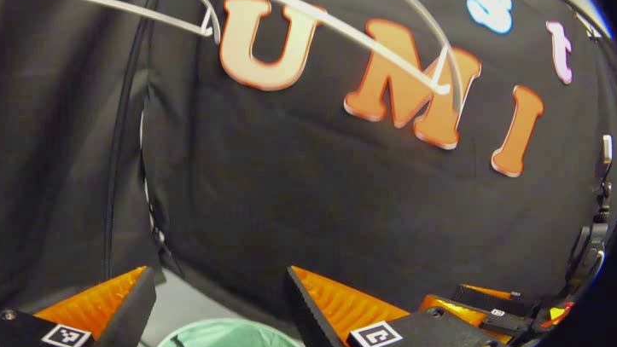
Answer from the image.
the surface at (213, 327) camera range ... 53.8 centimetres
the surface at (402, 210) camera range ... 77.3 centimetres
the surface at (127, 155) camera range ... 78.7 centimetres
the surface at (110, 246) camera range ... 44.6 centimetres
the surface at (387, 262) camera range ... 81.6 centimetres
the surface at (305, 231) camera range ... 84.8 centimetres
